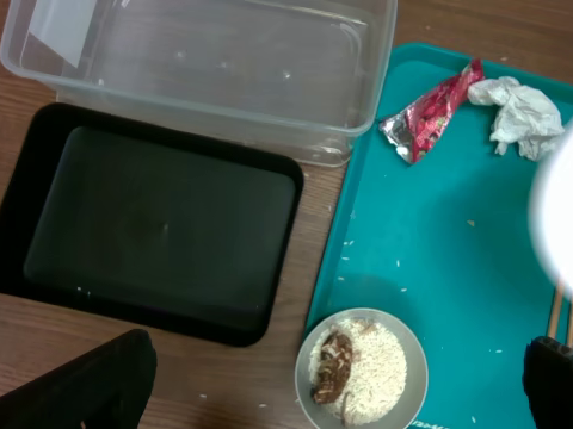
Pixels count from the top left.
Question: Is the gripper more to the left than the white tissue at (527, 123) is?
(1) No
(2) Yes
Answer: (2)

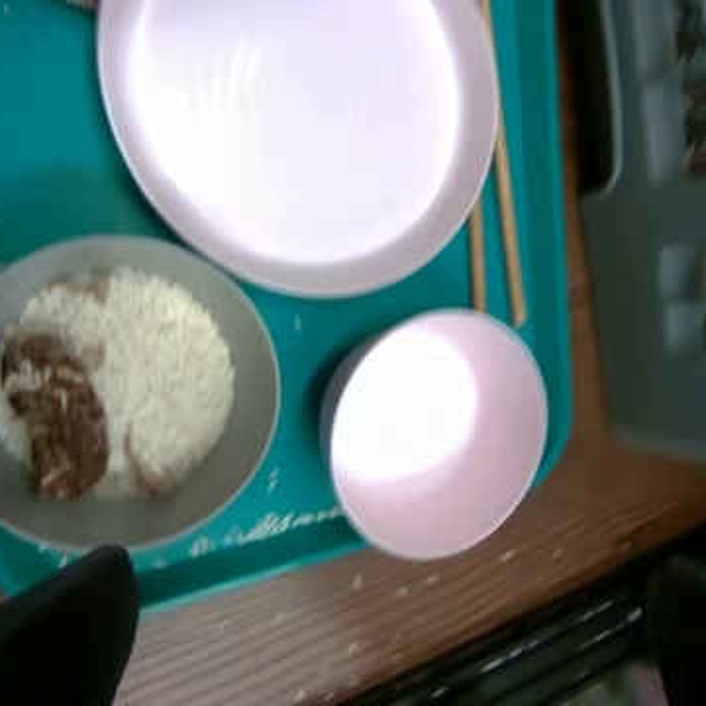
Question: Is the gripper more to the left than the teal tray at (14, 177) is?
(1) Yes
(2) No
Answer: (2)

